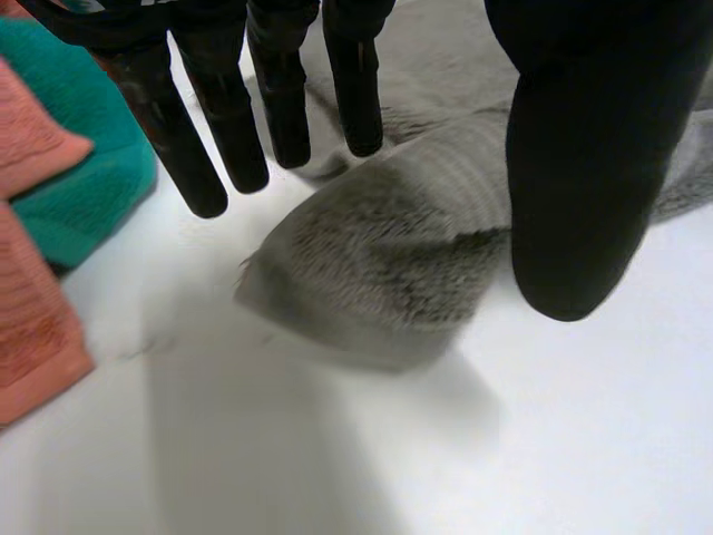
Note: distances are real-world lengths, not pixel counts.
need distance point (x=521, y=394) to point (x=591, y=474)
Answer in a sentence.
From point (x=521, y=394) to point (x=591, y=474) it is 3.1 cm.
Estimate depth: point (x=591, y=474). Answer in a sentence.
Point (x=591, y=474) has a depth from the camera of 14.0 cm.
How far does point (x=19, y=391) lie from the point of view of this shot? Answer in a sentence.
Along the camera's viewing axis, point (x=19, y=391) is 16.0 cm out.
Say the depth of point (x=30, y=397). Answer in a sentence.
In this image, the depth of point (x=30, y=397) is roughly 16.1 cm.
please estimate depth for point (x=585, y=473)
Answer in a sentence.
In this image, the depth of point (x=585, y=473) is roughly 14.0 cm.
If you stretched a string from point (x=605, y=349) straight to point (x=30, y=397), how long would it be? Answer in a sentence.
Point (x=605, y=349) and point (x=30, y=397) sit about 21.6 cm from each other.
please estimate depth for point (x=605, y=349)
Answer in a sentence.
Point (x=605, y=349) is at a depth of 16.4 cm.
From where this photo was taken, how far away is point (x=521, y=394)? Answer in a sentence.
The camera is separated from point (x=521, y=394) by 15.4 cm.
